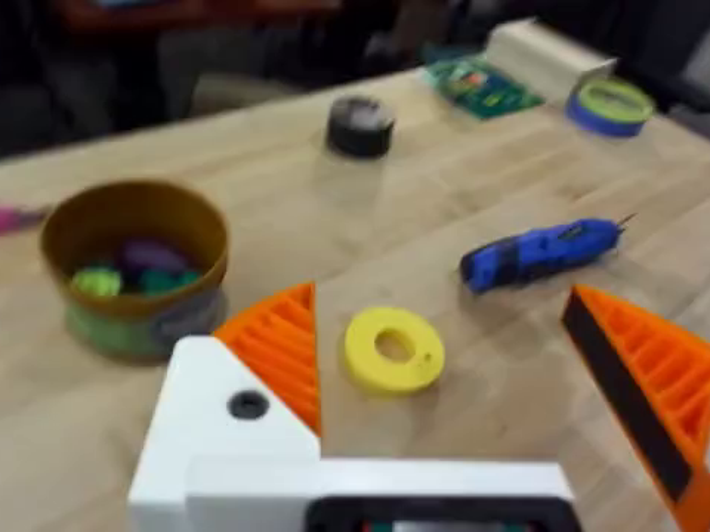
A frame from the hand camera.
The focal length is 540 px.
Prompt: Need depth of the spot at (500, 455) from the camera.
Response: 43.8 cm

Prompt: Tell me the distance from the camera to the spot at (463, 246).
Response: 61.0 cm

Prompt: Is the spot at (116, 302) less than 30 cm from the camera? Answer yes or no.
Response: No

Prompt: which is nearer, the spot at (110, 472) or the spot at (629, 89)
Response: The spot at (110, 472)

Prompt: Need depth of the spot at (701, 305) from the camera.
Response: 61.5 cm

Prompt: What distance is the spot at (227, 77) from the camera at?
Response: 236.6 cm

